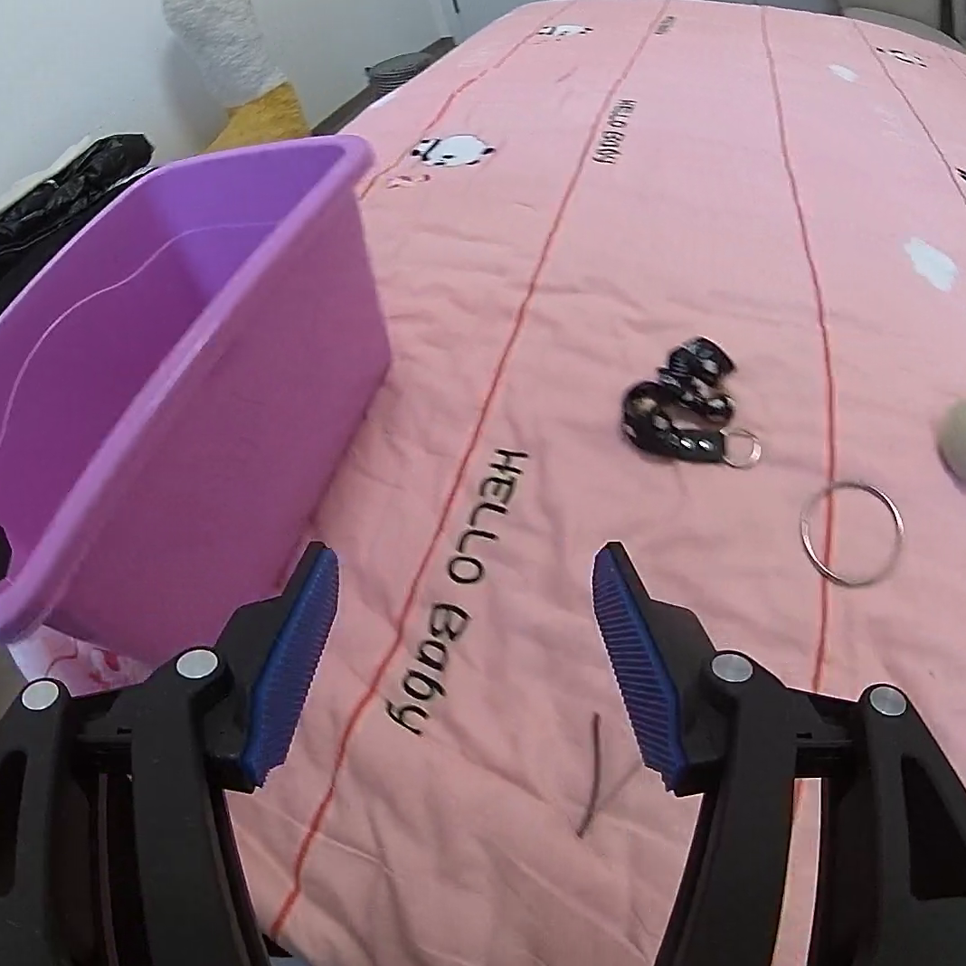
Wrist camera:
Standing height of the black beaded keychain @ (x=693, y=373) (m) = 0.036
